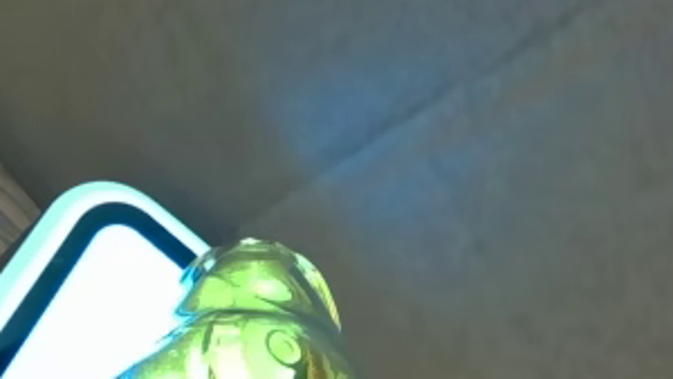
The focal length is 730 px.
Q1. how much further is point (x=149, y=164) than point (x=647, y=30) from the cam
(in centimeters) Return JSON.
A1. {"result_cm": 7.6}

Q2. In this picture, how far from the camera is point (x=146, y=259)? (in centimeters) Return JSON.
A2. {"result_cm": 19.3}

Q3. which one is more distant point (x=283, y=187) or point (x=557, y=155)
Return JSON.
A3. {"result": "point (x=283, y=187)"}

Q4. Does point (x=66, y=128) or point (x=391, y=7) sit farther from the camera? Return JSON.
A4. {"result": "point (x=66, y=128)"}

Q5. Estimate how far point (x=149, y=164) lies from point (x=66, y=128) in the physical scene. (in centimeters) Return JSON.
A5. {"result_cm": 3.9}

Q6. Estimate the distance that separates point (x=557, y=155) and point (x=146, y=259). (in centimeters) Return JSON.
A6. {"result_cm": 11.5}

